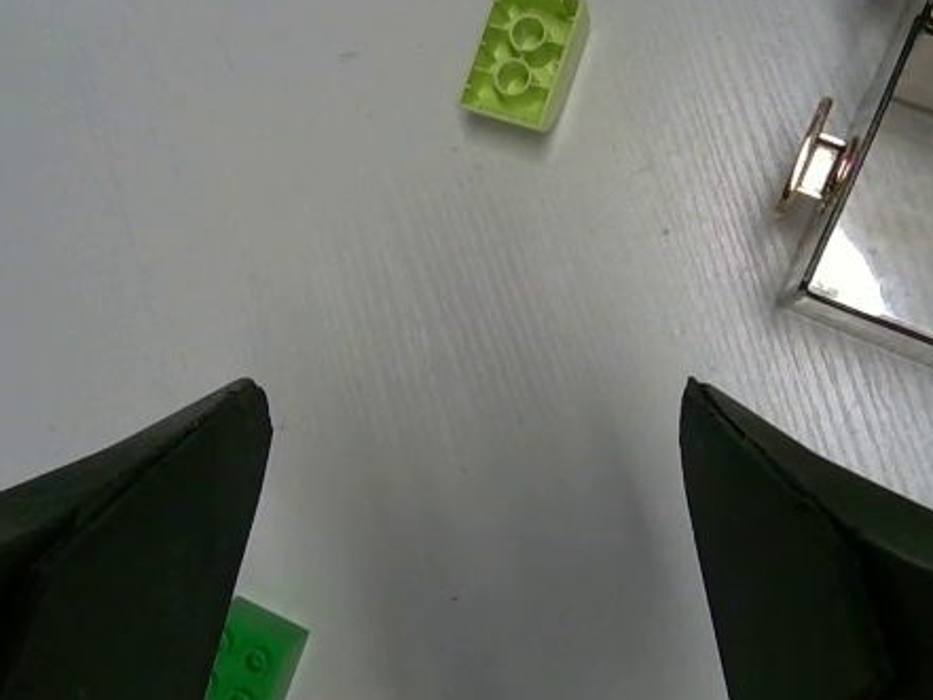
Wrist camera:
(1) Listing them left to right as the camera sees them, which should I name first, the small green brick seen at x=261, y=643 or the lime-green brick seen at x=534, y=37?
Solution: The small green brick
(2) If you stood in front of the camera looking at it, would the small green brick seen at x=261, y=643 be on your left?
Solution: No
